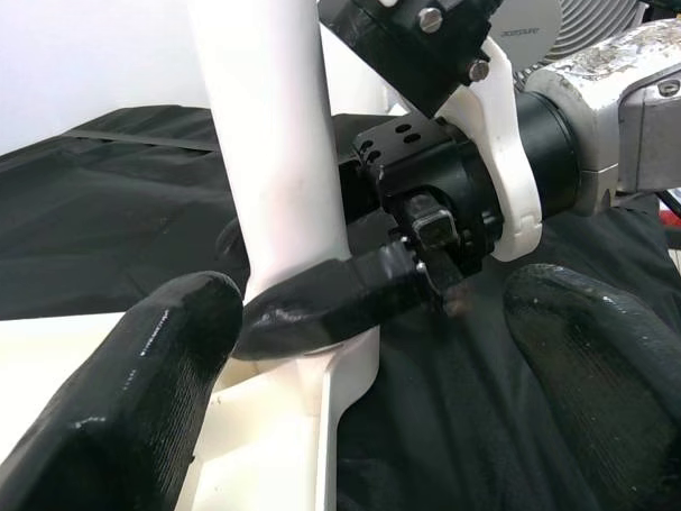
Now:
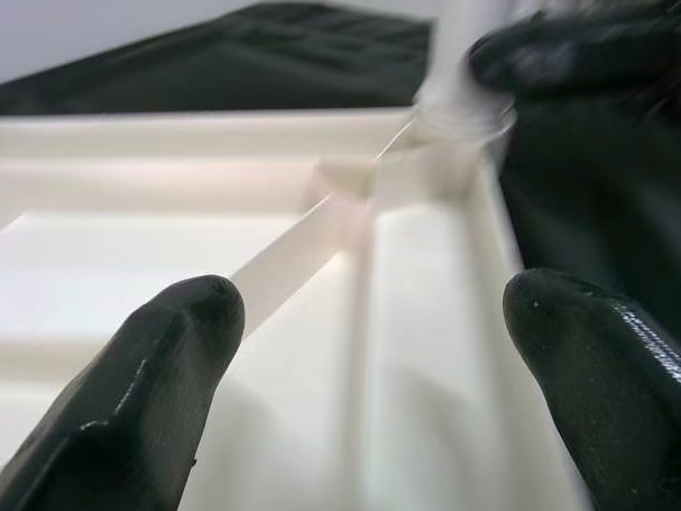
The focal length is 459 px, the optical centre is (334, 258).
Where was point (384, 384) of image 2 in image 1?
out of view
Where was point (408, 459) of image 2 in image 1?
out of view
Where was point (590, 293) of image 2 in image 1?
on the gripper
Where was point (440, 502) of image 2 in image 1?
out of view
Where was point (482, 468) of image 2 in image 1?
out of view
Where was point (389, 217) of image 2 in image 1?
hidden
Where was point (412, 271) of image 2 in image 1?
hidden
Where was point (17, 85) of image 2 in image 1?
out of view
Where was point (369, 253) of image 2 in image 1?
hidden
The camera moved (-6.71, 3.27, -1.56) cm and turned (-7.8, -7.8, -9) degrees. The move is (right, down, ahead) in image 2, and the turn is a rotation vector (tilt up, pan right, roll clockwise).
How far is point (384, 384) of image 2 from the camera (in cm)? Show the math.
Match in image 1: out of view, so can't triangulate
Depth ≈ 14.4 cm
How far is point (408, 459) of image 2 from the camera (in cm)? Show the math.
Match in image 1: out of view, so can't triangulate
Depth ≈ 12.7 cm
